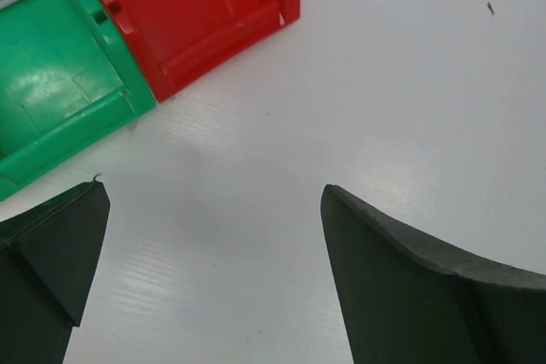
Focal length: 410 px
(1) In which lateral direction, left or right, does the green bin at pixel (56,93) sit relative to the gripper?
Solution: Left.
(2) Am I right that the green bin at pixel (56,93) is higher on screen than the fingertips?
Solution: Yes.
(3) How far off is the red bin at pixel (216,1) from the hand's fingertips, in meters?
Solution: 0.203 meters.
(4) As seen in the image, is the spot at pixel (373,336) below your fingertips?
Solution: Yes.
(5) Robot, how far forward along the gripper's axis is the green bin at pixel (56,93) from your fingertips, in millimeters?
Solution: 129 millimeters.
